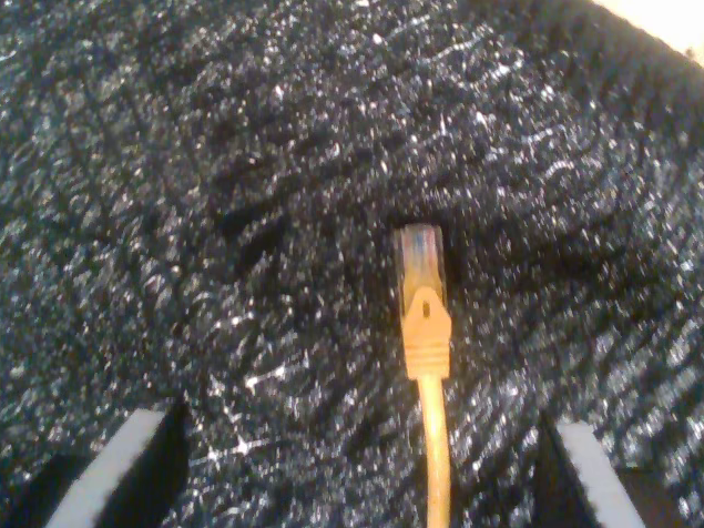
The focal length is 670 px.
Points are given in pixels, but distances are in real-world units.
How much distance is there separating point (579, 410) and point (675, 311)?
0.037m

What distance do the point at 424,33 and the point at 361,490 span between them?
0.415 feet

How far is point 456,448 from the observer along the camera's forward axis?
0.627ft

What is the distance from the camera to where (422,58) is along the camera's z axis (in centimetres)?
17.0

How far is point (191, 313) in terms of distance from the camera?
18.5cm

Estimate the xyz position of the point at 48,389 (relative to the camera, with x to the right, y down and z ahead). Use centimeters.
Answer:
(-8.5, 3.5, 19.1)

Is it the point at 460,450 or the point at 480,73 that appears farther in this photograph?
the point at 460,450

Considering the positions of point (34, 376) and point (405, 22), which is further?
point (34, 376)

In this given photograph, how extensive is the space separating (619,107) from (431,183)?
0.167 feet

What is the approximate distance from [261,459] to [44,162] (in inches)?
3.93

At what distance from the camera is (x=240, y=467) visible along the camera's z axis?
19.5cm

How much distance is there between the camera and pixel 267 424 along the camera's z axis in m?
0.192

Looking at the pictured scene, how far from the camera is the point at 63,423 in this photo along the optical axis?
193 millimetres

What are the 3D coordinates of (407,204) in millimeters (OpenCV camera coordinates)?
(15, -16, 177)

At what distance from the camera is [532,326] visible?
18.3cm

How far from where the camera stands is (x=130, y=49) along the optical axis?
17.1 centimetres

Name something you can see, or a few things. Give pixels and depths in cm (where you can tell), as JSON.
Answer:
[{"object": "cable", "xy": [426, 376]}, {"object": "black foam mat", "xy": [217, 198], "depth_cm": 17.8}, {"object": "small clear plug", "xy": [421, 254]}]
